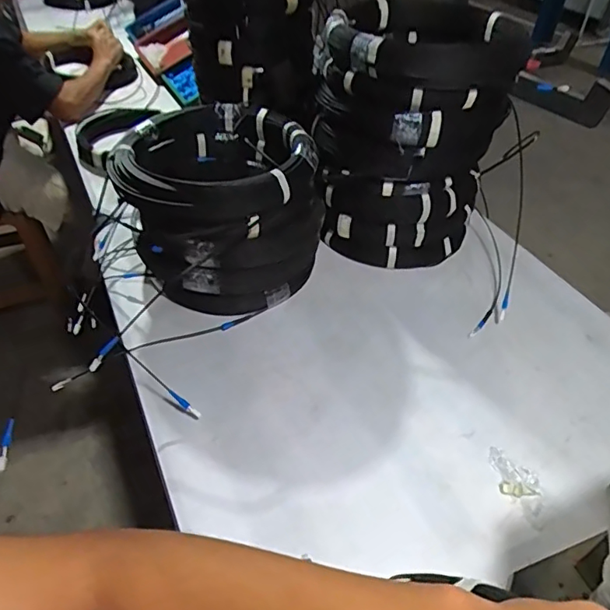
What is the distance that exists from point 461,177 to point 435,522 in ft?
1.760

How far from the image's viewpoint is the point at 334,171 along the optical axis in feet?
2.774

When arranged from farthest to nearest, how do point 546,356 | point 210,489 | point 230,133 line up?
point 230,133, point 546,356, point 210,489

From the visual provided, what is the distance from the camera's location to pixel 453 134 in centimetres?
77.3

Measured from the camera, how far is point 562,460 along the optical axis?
671 millimetres

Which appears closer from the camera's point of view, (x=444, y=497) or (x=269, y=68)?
(x=444, y=497)

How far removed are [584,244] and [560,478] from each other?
6.190 ft

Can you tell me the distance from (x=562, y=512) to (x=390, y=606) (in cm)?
45.3

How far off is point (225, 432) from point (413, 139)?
19.23 inches

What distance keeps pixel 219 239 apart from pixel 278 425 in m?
0.269

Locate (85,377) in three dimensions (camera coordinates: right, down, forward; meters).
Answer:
(-0.690, 0.229, 1.631)

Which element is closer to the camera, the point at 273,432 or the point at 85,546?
the point at 85,546

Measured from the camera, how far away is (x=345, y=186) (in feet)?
2.786

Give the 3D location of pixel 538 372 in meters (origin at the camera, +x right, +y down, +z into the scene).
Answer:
(0.343, 0.099, 0.760)

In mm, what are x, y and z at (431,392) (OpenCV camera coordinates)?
(180, 125, 738)

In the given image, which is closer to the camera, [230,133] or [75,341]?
[230,133]

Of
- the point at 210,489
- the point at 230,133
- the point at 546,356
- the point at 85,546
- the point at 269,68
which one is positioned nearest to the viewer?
the point at 85,546

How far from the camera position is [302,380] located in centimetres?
73.4

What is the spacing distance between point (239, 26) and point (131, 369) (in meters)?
0.700

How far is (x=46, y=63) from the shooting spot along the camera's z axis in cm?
159.5

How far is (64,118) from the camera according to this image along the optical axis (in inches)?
55.42

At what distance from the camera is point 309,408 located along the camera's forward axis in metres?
0.706

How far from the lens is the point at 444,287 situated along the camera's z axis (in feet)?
2.948
